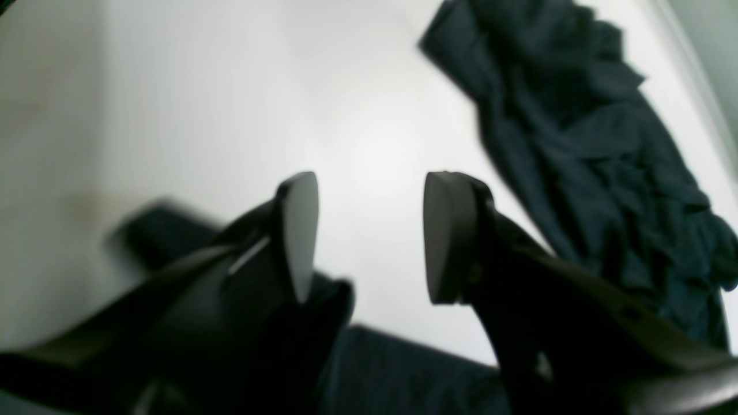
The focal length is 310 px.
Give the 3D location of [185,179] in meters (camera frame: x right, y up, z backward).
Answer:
(-0.094, 0.016, -0.155)

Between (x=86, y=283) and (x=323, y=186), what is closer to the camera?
(x=86, y=283)

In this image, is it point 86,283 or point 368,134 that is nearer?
point 86,283

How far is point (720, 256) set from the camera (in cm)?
39.0

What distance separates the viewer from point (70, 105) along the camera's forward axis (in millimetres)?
139

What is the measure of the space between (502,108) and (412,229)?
133 mm

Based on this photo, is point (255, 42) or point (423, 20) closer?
point (255, 42)

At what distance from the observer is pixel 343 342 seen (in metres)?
0.17

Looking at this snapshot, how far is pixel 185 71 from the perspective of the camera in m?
0.16

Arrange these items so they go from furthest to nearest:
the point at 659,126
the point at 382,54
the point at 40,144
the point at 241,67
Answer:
the point at 659,126 → the point at 382,54 → the point at 241,67 → the point at 40,144

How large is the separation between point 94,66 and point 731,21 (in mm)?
783

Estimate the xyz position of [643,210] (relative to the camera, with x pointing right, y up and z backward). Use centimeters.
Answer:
(28.4, 0.0, -32.9)

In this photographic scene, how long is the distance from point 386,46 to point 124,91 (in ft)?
0.52

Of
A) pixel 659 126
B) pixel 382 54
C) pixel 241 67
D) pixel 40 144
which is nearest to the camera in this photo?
pixel 40 144

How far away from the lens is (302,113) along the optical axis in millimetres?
187

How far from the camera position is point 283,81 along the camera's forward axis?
185mm

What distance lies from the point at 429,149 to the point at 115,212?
18.5 centimetres

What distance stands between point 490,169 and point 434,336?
135 millimetres

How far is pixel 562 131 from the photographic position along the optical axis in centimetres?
28.5

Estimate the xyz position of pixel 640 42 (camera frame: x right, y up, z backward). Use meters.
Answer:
(0.353, 0.224, -0.410)

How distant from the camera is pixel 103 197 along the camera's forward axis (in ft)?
0.46

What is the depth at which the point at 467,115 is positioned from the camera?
0.815 ft

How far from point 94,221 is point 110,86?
0.07 metres
